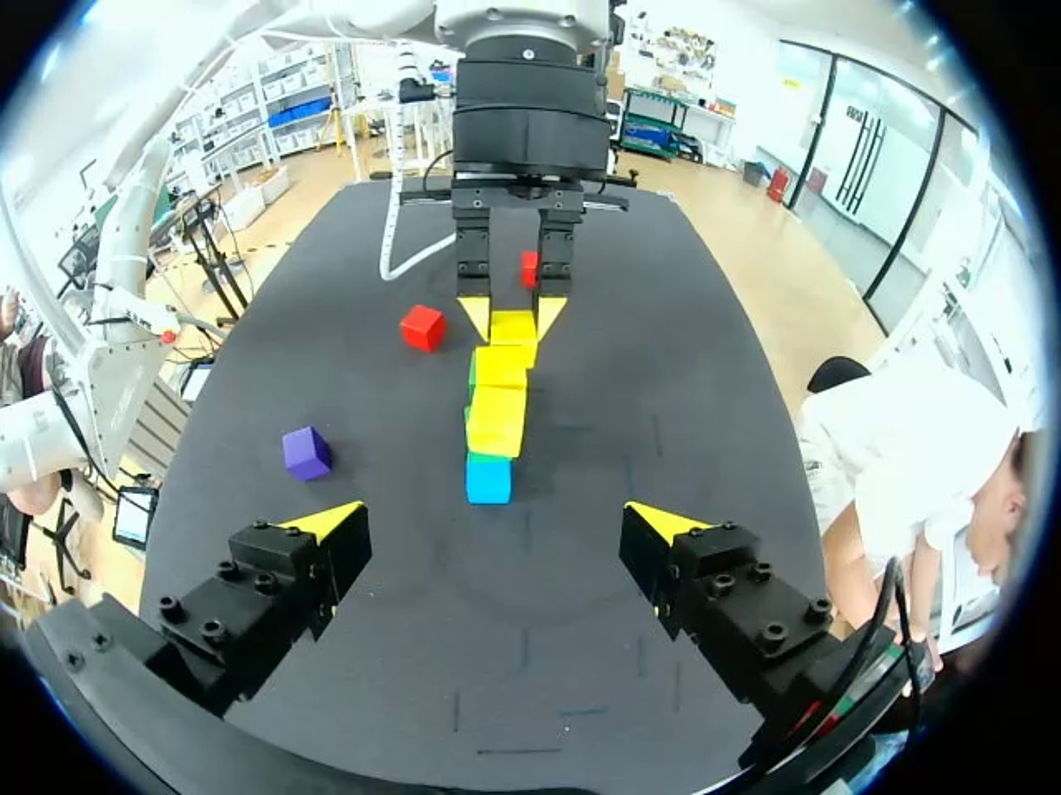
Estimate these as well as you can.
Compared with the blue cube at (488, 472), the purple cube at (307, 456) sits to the left in the photo.
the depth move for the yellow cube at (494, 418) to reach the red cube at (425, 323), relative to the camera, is farther
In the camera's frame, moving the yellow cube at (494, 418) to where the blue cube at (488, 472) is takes 0.006 metres to the left, 0.042 metres down and 0.041 metres forward.
